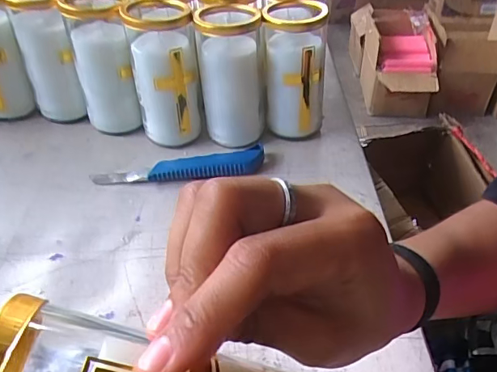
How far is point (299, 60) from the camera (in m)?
0.474
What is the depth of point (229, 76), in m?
0.460
